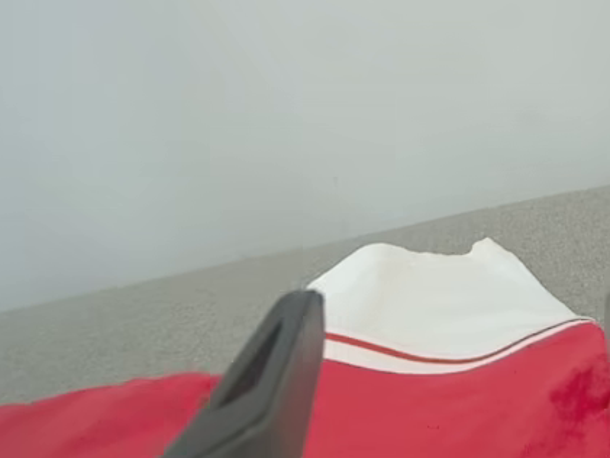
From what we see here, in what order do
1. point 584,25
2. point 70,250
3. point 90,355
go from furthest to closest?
point 70,250 → point 584,25 → point 90,355

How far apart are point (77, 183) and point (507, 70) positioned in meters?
0.401

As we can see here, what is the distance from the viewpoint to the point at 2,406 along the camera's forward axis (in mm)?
419

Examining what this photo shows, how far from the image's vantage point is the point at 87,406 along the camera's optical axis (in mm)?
382

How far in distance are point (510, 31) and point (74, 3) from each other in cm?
35.3

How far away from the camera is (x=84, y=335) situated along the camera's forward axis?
49.0 centimetres

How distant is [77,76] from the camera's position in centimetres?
67.5

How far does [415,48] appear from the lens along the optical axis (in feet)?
1.947

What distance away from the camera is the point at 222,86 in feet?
2.124

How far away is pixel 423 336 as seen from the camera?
1.111 ft

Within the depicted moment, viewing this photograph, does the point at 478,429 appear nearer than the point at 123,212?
Yes

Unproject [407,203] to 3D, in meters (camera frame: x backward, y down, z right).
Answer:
(-0.650, -0.024, 0.093)

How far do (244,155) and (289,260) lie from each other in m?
0.190

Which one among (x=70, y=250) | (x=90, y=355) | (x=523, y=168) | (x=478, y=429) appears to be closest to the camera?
(x=478, y=429)

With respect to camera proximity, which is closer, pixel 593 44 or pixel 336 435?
pixel 336 435

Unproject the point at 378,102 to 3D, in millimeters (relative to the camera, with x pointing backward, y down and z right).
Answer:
(-620, -108, 64)

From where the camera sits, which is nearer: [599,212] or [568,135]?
[599,212]

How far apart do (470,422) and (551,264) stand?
0.437ft

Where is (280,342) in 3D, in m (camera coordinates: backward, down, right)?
(-0.100, 0.015, -0.003)

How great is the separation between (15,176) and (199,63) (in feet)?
0.699

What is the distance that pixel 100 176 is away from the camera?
0.711m

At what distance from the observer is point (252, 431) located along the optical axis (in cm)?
8.5

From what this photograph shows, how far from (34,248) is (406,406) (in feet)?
1.813
